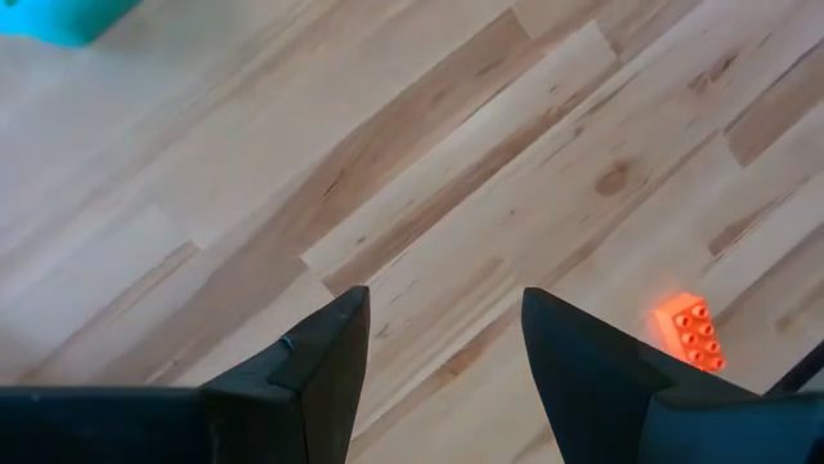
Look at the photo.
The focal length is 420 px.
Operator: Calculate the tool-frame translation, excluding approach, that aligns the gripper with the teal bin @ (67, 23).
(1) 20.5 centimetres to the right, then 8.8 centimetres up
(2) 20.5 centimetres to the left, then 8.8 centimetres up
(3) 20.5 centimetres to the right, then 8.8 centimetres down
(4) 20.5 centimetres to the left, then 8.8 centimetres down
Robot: 2
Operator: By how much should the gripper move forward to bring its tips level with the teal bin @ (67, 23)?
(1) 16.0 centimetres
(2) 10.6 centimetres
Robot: 1
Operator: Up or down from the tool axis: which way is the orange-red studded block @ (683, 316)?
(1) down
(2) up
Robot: 1
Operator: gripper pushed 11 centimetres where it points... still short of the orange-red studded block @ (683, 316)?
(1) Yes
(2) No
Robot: 1
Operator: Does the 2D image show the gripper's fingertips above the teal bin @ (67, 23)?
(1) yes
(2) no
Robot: 2
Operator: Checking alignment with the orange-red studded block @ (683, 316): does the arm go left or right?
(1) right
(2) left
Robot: 1
